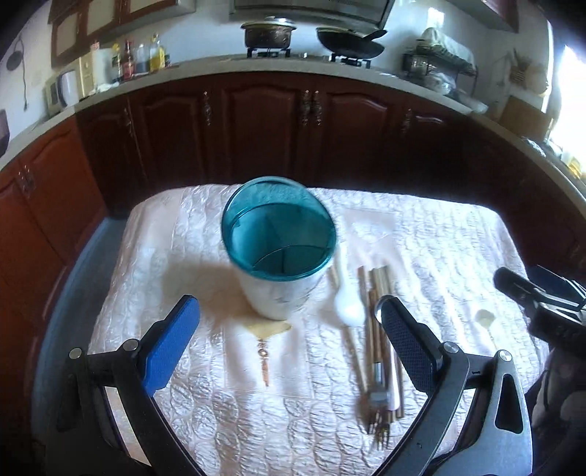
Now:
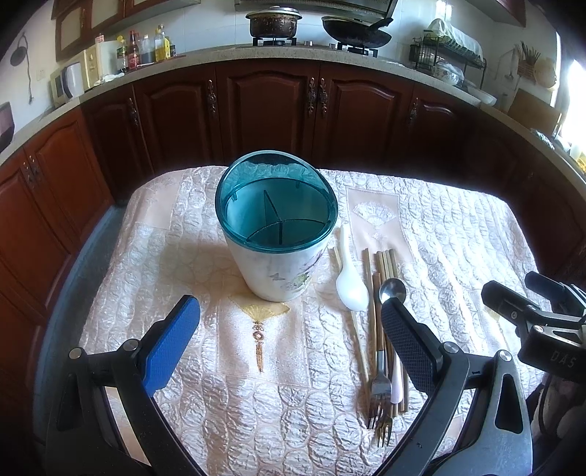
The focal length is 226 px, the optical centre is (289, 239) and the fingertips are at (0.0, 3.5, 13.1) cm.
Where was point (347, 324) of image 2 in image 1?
[346, 339]
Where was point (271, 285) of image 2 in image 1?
[274, 306]
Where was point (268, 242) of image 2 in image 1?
[272, 269]
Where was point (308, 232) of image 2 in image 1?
[310, 259]
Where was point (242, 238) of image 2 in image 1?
[248, 267]
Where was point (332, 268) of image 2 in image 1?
[330, 287]
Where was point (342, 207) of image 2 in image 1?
[339, 226]
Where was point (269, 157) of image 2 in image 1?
[269, 184]
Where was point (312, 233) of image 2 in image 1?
[314, 260]
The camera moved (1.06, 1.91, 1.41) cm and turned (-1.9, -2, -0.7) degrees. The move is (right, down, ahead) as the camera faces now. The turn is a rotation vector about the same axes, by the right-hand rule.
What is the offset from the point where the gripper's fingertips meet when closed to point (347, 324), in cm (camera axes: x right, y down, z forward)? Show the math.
Same point in image 1: (346, 339)
Lens distortion: small
Corrected for the turn = (346, 339) rotated by (1.9, 2, 0.7) degrees = (352, 332)
Shift in y = 332 − 324 = 8 px, too small to triangulate
Depth by eye ≈ 25.5 cm
Right of the camera ≈ 7.0 cm
Down from the camera ≈ 10.3 cm
From the fingertips = (right, down, depth) − fingertips = (7.0, 10.3, 25.5) − (0.0, 3.5, 13.1) = (7.0, 6.8, 12.4) cm
Would closing now pinch that exact spot? no
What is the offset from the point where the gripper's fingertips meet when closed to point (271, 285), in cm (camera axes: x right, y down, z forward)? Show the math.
Same point in image 1: (274, 306)
Lens distortion: too large to triangulate
Depth by eye ≈ 23.6 cm
Right of the camera = (x − centre x) × depth / focal length = (271 − 289) × 23.6 / 226 = -1.9 cm
Down from the camera = (y − centre y) × depth / focal length = (285 − 239) × 23.6 / 226 = 4.8 cm
From the fingertips = (right, down, depth) − fingertips = (-1.9, 4.8, 23.6) − (0.0, 3.5, 13.1) = (-1.9, 1.3, 10.5) cm
Would closing now pinch that exact spot? no
